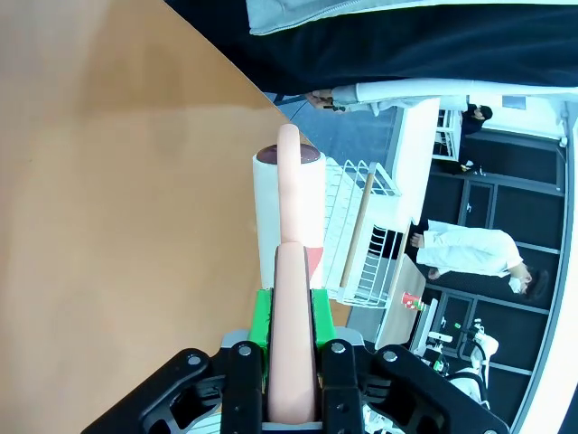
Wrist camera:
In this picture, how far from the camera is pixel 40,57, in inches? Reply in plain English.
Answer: Pixel 40,57 appears at a camera distance of 9.2 inches.
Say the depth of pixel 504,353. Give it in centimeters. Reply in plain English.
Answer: Seen from the camera, pixel 504,353 lies at a depth of 353.5 centimeters.
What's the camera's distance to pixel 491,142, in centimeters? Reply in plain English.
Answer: The camera sees pixel 491,142 at a depth of 451.6 centimeters.
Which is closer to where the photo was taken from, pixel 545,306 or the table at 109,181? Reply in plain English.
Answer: Of pixel 545,306 and the table at 109,181, the camera is closer to the table at 109,181.
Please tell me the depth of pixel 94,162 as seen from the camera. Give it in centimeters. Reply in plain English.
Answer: The camera sees pixel 94,162 at a depth of 31.9 centimeters.
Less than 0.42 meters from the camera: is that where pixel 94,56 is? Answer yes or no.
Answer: Yes.
